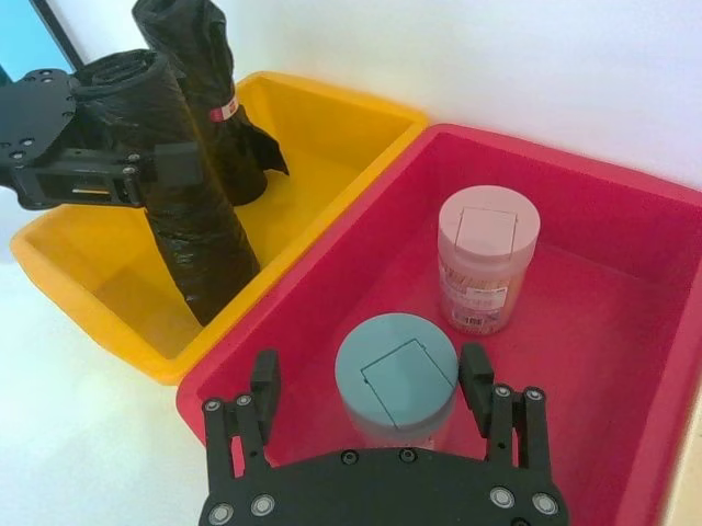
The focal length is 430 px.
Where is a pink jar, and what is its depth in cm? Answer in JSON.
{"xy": [486, 258], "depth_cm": 20.5}
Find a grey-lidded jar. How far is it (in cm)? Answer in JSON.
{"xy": [394, 377], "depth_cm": 16.9}
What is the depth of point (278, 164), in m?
0.374
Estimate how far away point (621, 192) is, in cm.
24.4
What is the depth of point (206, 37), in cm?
26.4
